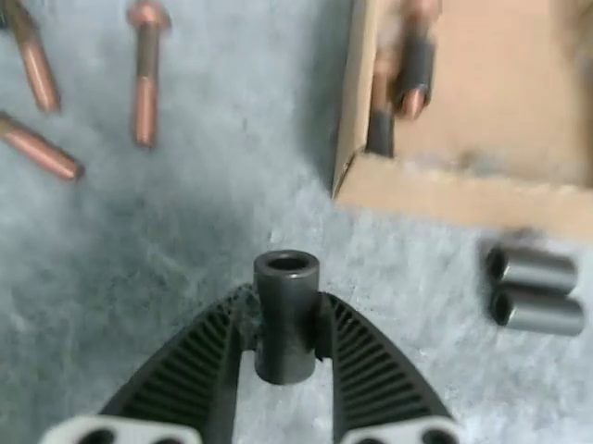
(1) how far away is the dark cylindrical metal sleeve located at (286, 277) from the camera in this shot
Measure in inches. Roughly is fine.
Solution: 4 inches
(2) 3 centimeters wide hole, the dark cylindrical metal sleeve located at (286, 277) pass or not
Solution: yes
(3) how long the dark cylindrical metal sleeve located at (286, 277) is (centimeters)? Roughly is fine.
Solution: 4 centimeters
